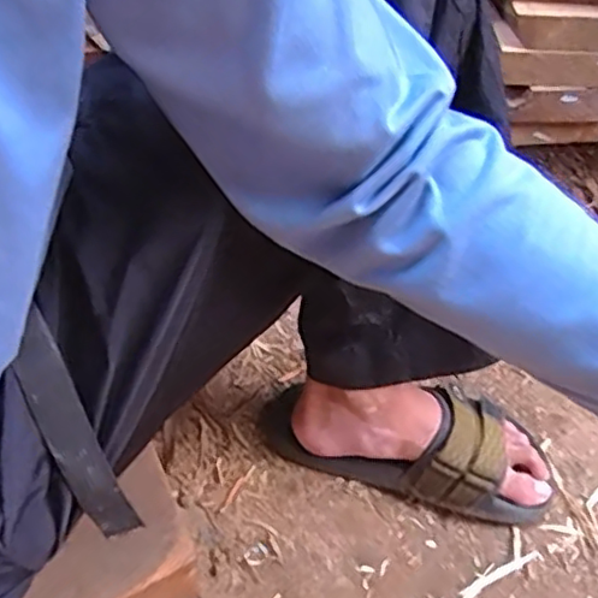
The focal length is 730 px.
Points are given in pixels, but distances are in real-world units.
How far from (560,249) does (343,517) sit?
0.408 meters

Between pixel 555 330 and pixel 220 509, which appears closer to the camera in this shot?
pixel 555 330

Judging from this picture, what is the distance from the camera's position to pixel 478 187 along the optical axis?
337mm

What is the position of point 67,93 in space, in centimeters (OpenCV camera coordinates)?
(-8.9, -8.0, 28.1)

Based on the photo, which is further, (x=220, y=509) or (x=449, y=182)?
(x=220, y=509)

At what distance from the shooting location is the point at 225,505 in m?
0.670

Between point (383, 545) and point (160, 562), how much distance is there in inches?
8.57

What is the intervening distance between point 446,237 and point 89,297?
0.624 ft

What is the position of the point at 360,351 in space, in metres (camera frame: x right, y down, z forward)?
(0.050, 0.042, 0.586)

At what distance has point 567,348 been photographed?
1.107 feet

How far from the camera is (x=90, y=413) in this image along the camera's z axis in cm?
40.4

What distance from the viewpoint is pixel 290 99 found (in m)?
0.295

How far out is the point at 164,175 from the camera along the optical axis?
0.383 m

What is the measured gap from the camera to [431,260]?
34.6 centimetres

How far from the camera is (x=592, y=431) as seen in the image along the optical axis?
71.6 cm

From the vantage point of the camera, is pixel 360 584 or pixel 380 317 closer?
pixel 380 317

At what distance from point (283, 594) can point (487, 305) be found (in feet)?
1.288

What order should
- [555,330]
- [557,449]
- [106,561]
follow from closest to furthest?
[555,330] → [106,561] → [557,449]

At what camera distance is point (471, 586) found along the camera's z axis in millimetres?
651

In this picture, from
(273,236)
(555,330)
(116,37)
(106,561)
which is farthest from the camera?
(106,561)

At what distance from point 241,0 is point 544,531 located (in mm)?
572

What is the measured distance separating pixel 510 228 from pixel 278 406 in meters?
0.430

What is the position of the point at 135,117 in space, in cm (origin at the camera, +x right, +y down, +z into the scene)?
(-8.8, -9.9, 39.2)
